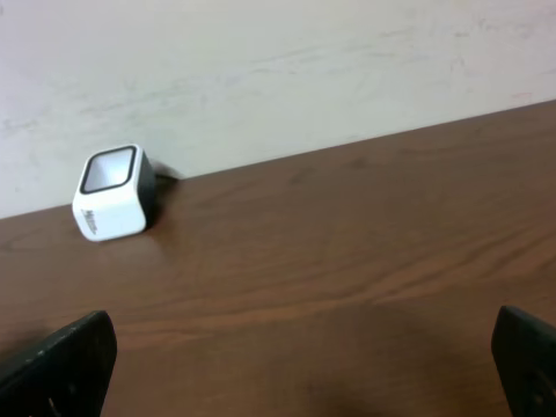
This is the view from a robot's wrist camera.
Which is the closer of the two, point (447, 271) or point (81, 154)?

point (447, 271)

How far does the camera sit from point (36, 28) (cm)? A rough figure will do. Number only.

52

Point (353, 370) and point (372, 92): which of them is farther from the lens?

point (372, 92)

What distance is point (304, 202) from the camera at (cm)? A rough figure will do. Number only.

48

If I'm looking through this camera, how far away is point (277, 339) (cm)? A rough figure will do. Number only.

31

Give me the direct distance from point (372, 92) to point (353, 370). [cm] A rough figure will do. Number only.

43

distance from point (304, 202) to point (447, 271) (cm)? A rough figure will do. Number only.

21

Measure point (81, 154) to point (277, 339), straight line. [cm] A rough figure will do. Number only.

47

